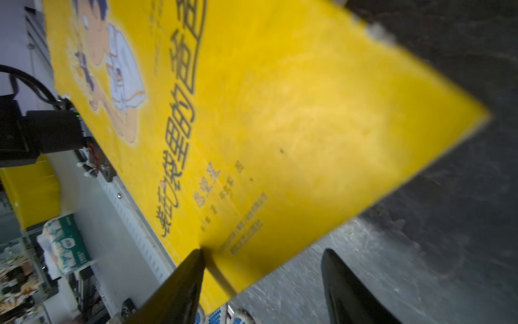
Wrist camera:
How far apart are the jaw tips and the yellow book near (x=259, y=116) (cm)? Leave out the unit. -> 7.3
